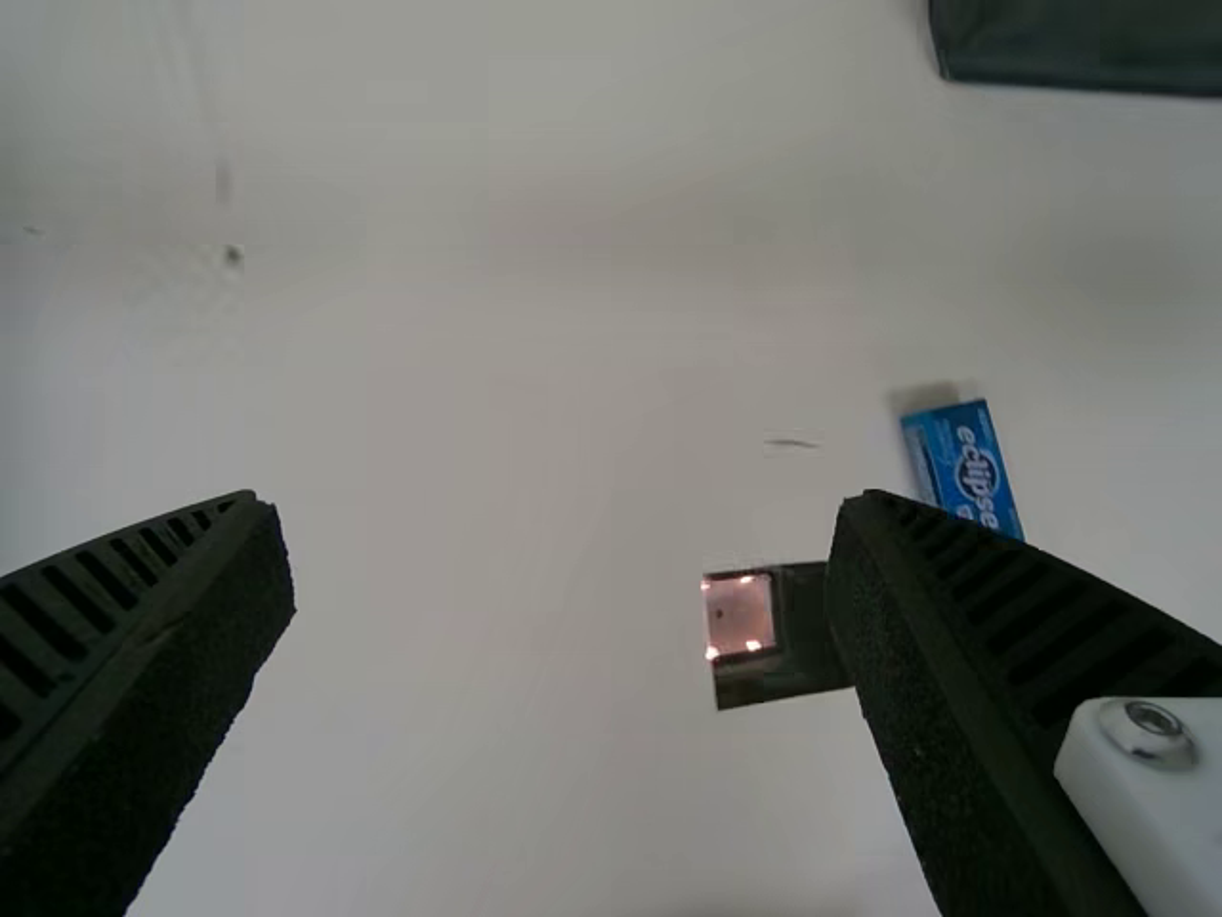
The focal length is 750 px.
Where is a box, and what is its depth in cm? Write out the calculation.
Pixel: (967, 465)
Opposite edges: (918, 488), (1002, 465)
Size in the image = sqrt((1002 - 918)**2 + (488 - 465)**2) = 87 px
Actual size ~ 3.9 cm
Distance = focal length * actual size / size in the image = 750 * 3.9 / 87 = 33.6 cm
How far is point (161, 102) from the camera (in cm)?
30.3
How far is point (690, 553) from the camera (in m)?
0.333
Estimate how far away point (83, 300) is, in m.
0.287
